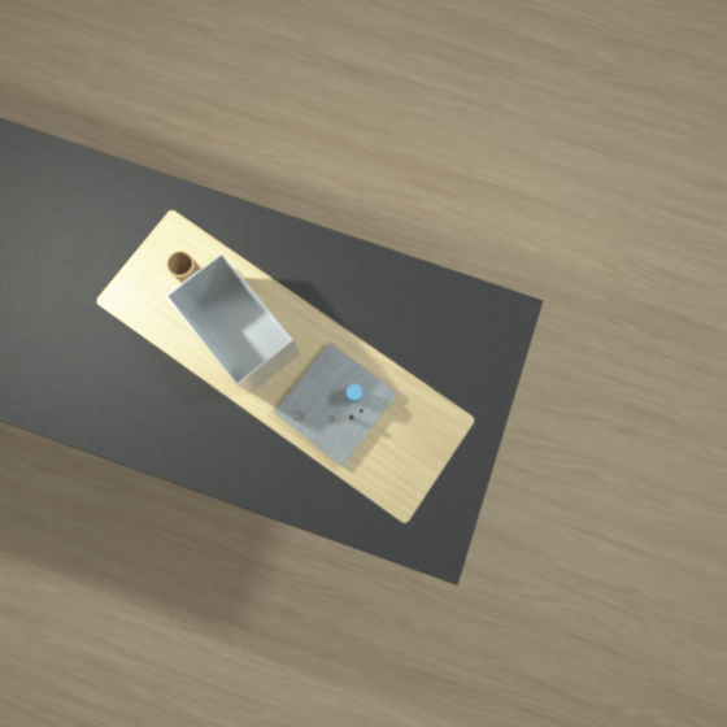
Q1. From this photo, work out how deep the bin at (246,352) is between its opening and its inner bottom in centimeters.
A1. 11.4

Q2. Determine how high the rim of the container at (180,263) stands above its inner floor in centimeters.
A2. 7.7

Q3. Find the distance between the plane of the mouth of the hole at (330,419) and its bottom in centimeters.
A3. 0.7

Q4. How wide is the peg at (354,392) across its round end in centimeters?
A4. 2.5

